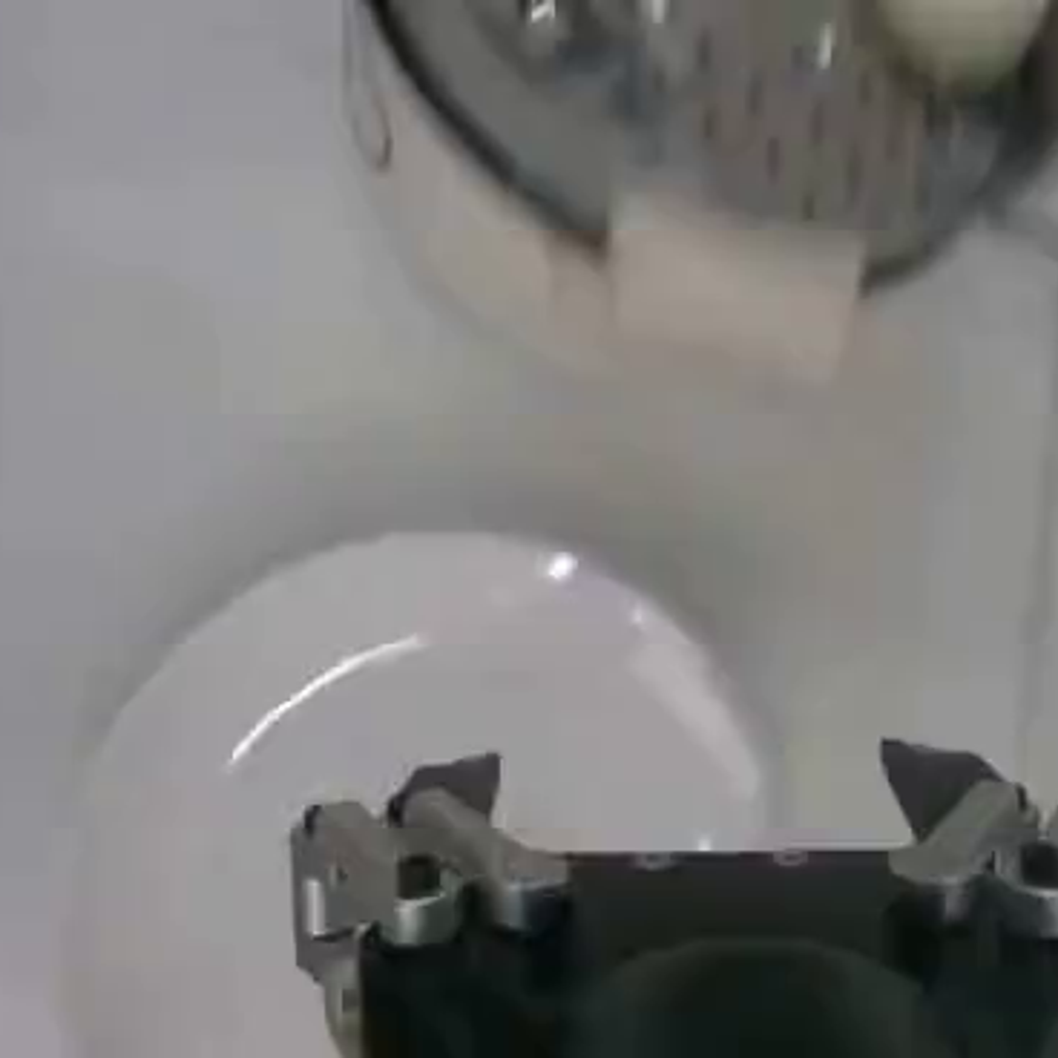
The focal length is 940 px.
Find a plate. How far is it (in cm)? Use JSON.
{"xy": [426, 648], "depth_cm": 43.6}
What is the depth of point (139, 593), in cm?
40.8
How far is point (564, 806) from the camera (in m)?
0.454
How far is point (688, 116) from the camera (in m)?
0.350
